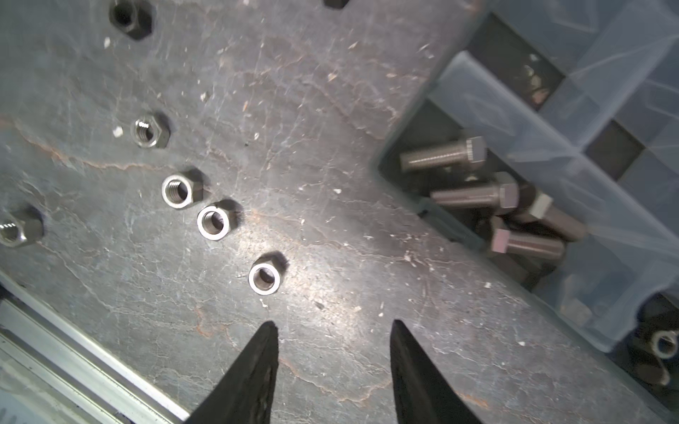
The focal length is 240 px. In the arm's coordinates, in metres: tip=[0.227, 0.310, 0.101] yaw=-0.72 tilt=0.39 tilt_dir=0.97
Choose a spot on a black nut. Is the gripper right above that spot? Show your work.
Black nut: at (131, 13)
Spot straight below the gripper: (337, 262)
Gap right in the picture ~ -0.145 m
Gap up in the picture ~ 0.168 m
Picture right, in the arm's axes = (cos(yaw), sin(yaw)) = (cos(-0.72), sin(-0.72)) = (0.752, -0.659)
Picture up, in the arm's axes = (-sin(yaw), cos(yaw)) = (0.659, 0.752)
Move = gap right * picture right + gap up * picture up = -0.145 * (0.752, -0.659) + 0.168 * (0.659, 0.752) = (0.002, 0.222) m
Target = tip + move = (0.227, 0.310) + (0.002, 0.222) = (0.229, 0.532) m
Distance to move = sqrt(0.002**2 + 0.222**2) = 0.222 m
Lined up (within 0.02 m)? 0.222 >= 0.02, so no
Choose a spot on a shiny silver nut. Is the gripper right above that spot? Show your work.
Shiny silver nut: at (149, 130)
Spot straight below the gripper: (337, 262)
Gap right in the picture ~ -0.143 m
Gap up in the picture ~ 0.094 m
Picture right, in the arm's axes = (cos(yaw), sin(yaw)) = (cos(-0.72), sin(-0.72)) = (0.752, -0.659)
Picture up, in the arm's axes = (-sin(yaw), cos(yaw)) = (0.659, 0.752)
Move = gap right * picture right + gap up * picture up = -0.143 * (0.752, -0.659) + 0.094 * (0.659, 0.752) = (-0.046, 0.165) m
Target = tip + move = (0.227, 0.310) + (-0.046, 0.165) = (0.181, 0.475) m
Distance to move = sqrt((-0.046)**2 + 0.165**2) = 0.171 m
Lined up (within 0.02 m)? 0.171 >= 0.02, so no
